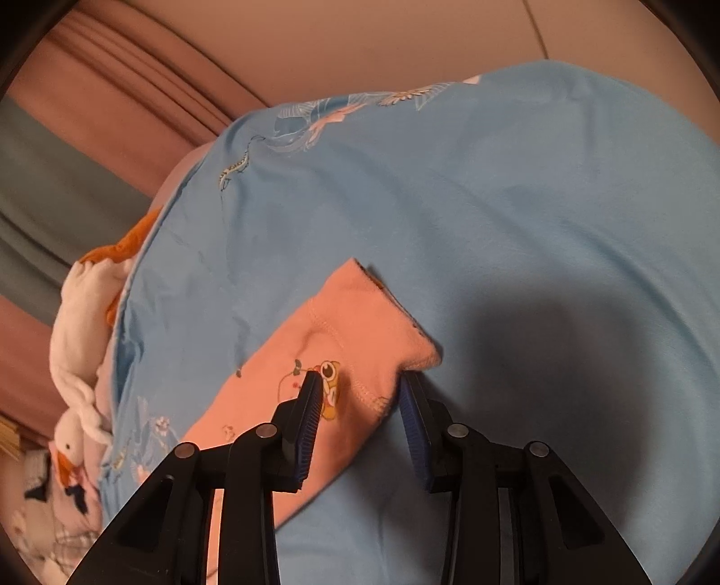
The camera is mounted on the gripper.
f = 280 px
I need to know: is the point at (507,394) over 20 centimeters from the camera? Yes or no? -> no
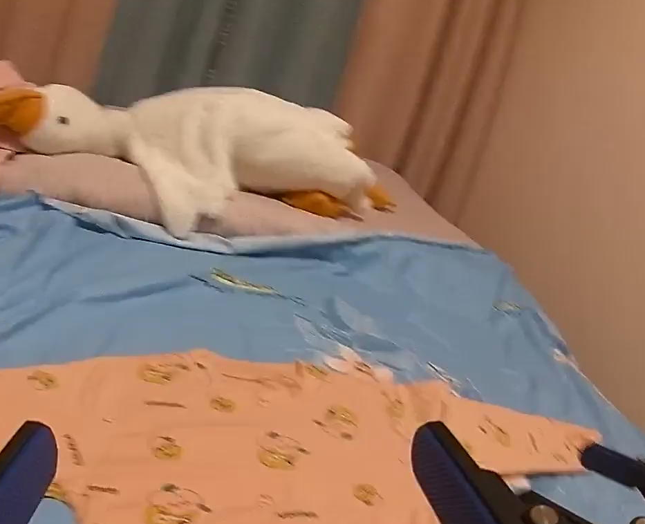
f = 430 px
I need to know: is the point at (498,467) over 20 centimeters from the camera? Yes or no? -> yes
